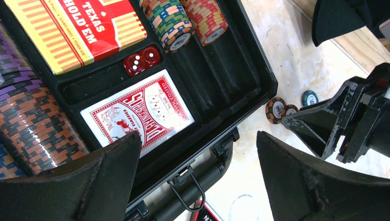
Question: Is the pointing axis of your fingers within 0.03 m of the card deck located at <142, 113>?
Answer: No.

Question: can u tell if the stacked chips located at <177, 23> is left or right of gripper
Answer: From what I can see, left.

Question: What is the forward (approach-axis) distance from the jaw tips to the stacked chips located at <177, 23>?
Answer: 4.4 in from the fingertips.

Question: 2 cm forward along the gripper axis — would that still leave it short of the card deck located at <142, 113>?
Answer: Yes.

